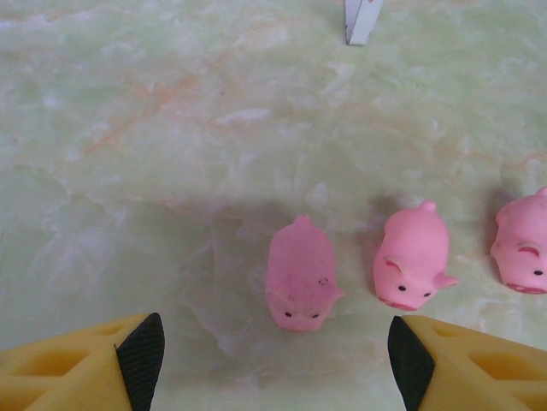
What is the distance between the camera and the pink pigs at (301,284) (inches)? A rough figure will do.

5 inches

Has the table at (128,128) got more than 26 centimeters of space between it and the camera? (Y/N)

N

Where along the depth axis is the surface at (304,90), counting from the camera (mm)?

198 millimeters

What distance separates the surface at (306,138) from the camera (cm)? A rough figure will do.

19 centimeters

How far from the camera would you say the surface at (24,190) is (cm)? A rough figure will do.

17 centimeters

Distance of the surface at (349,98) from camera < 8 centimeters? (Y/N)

N

